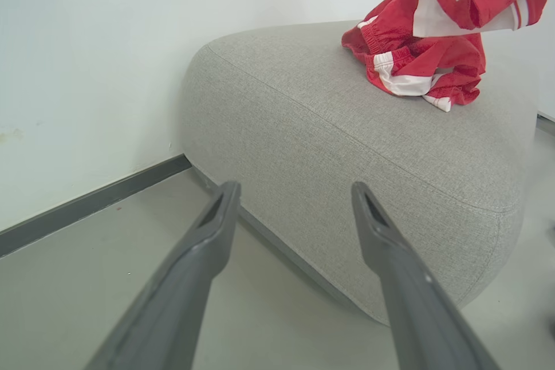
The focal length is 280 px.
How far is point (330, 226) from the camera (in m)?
0.388
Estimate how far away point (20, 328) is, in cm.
38.3
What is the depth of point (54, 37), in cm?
35.1
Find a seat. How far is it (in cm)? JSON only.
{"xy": [326, 128], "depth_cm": 36.1}
